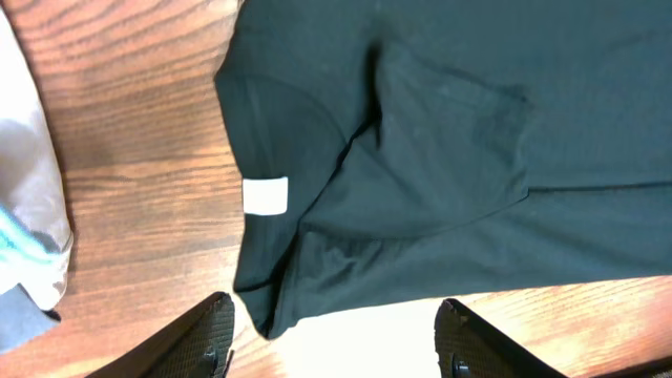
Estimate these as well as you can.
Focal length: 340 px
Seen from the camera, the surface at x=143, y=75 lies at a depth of 21.9 cm.
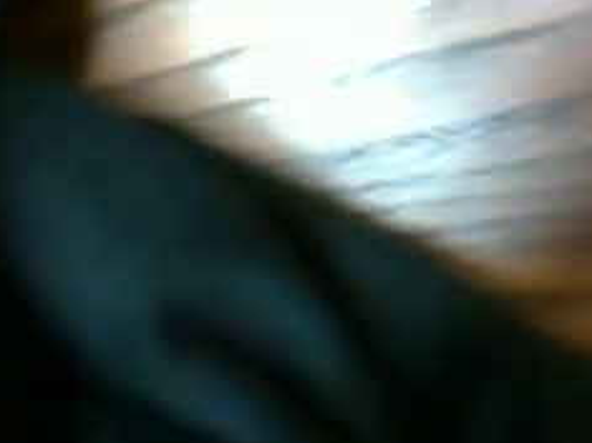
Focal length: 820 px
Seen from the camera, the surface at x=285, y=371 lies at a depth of 11.5 cm.
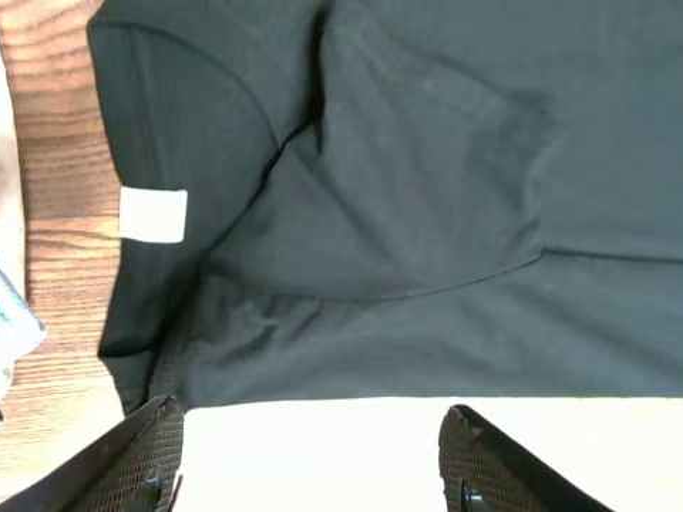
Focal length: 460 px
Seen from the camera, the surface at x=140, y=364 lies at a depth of 26.1 cm.
